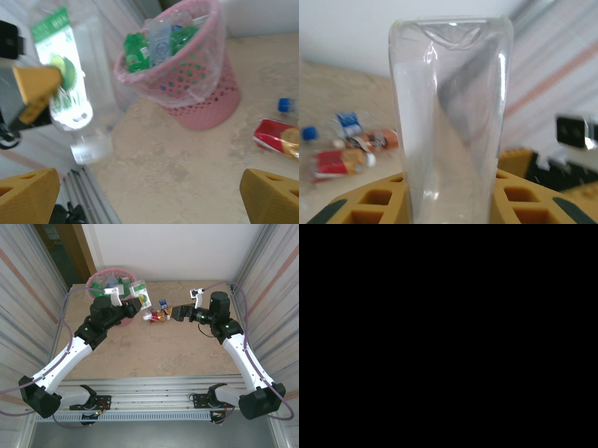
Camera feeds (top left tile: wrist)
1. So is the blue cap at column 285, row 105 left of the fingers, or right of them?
right
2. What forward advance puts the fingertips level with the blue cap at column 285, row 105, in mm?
approx. 279 millimetres
